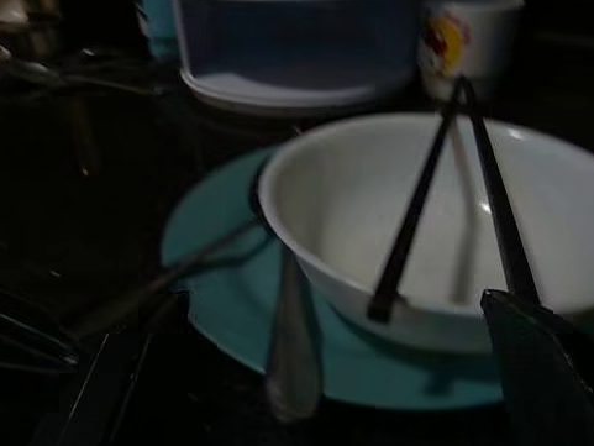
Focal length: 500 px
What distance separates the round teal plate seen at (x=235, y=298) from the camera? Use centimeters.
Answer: roughly 21.8 cm
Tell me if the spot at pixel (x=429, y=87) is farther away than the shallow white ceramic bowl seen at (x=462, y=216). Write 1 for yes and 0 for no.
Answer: 1
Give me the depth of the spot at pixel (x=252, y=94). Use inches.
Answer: roughly 17.6 in
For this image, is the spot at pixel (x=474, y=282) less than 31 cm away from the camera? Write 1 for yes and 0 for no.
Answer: 1
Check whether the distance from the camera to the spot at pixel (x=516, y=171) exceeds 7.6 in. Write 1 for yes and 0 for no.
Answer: 1
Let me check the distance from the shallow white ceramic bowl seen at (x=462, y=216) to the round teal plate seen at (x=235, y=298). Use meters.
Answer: roughly 0.135 m
